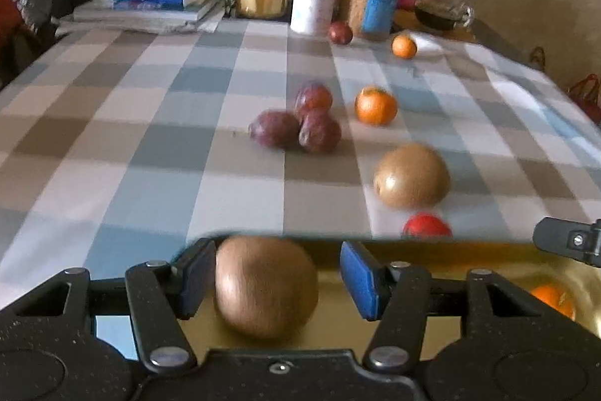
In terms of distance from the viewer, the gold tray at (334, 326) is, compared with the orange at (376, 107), closer.
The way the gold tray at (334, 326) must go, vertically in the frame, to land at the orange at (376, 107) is up.
